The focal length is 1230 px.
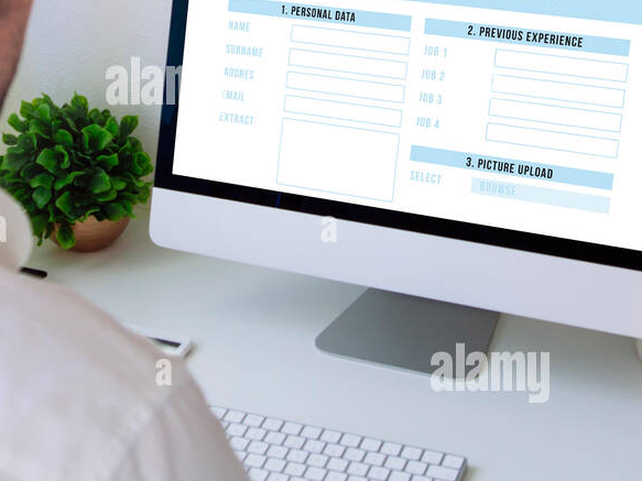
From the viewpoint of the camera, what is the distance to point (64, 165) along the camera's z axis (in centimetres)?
144

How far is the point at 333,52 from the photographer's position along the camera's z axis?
1.28 meters

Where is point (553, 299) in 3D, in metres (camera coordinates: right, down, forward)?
(0.23, 0.06, 1.26)

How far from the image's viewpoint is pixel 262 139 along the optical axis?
132cm

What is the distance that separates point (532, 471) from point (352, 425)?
0.17 metres

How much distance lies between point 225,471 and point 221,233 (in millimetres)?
648

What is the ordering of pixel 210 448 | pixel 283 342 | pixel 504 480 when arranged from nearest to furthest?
pixel 210 448
pixel 504 480
pixel 283 342

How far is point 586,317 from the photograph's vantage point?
1253 millimetres

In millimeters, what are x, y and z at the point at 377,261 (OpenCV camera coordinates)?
(58, 21, 1317)

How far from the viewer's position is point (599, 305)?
1246 millimetres

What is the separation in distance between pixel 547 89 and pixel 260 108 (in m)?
0.30

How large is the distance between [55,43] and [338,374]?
2.12ft

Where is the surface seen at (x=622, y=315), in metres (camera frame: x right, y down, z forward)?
(0.29, 0.07, 1.24)

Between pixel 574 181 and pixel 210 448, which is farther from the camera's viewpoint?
pixel 574 181

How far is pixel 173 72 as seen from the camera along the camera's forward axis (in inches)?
52.6

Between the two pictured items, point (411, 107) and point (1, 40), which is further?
point (411, 107)

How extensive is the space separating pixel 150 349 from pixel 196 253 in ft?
2.35

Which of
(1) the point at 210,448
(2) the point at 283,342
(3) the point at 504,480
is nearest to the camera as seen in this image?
(1) the point at 210,448

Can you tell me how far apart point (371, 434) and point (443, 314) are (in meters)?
0.25

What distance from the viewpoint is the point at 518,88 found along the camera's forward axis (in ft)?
4.04

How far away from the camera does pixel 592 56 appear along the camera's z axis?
1.21 meters

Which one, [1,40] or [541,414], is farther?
[541,414]

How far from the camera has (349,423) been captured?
1.22 metres
